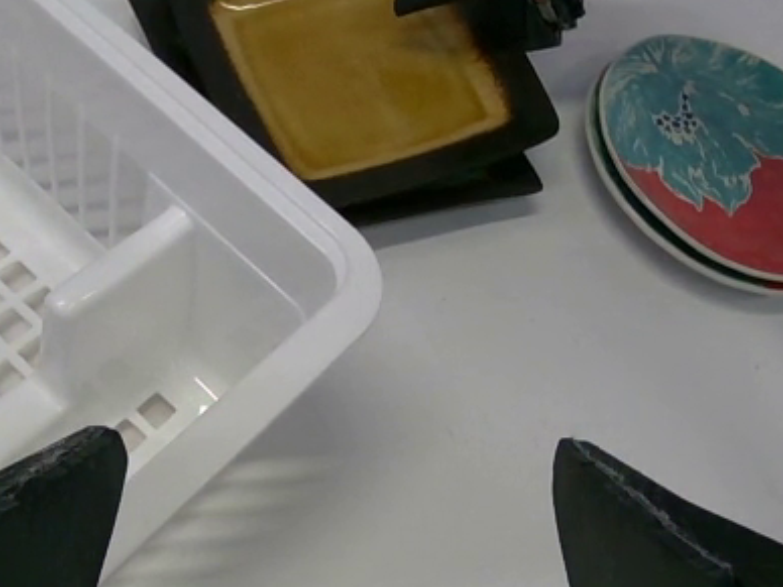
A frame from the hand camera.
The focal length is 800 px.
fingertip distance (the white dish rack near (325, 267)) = 147 millimetres
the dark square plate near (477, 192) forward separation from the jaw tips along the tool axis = 311 millimetres
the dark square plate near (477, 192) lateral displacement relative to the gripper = right: 72 millimetres
